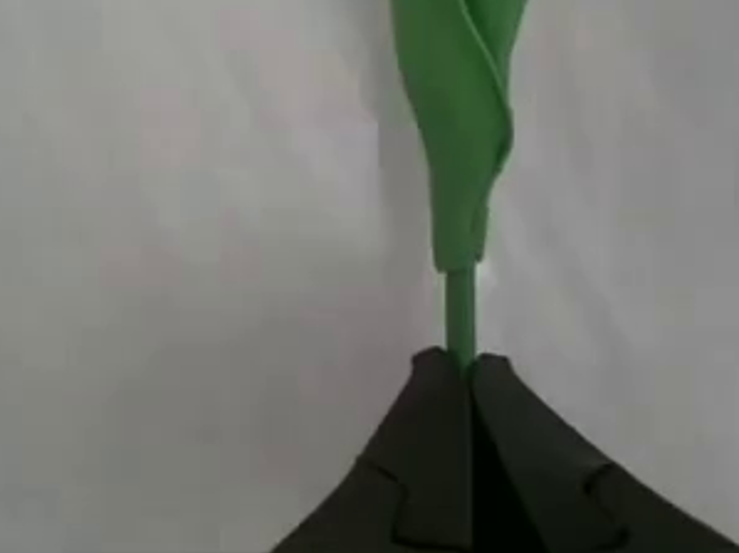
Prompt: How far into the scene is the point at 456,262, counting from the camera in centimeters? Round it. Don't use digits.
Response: Fourteen centimetres.

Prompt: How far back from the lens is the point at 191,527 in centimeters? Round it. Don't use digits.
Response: Thirteen centimetres.

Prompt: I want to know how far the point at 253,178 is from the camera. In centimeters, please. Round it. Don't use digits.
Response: Fourteen centimetres.

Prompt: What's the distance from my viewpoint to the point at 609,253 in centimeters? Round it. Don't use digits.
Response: Fourteen centimetres.

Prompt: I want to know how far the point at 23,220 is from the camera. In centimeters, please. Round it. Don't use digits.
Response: Fourteen centimetres.

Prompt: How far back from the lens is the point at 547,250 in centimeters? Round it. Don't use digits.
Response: Fourteen centimetres.

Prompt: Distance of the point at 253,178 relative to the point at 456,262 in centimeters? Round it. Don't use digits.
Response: Four centimetres.

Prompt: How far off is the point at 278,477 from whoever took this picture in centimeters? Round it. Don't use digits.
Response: Fourteen centimetres.

